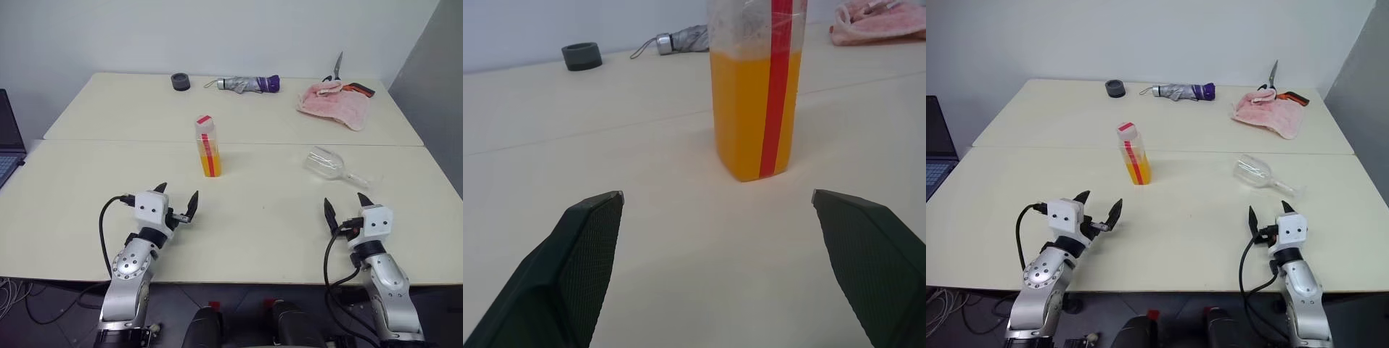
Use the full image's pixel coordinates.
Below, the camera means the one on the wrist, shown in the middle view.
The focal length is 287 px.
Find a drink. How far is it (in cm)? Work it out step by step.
Pixel: (753, 115)
Endpoints: (712, 91), (797, 91)
Size in the image = 797 - 712 = 85 px
Actual size ≈ 5.6 cm
Depth = focal length · actual size / size in the image = 287 · 5.6 / 85 = 18.9 cm
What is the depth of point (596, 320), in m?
0.075
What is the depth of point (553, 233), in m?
0.068
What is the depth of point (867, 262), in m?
0.072
